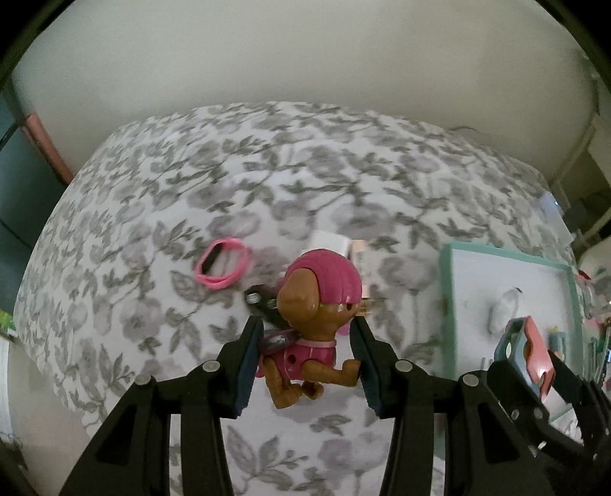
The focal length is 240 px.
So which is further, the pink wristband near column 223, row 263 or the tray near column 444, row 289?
pink wristband
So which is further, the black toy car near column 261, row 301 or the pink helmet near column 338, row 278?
black toy car
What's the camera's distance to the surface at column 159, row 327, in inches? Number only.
8.6
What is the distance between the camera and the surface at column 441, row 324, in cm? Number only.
21.0
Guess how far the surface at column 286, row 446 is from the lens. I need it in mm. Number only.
166
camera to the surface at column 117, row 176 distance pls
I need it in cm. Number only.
35.6
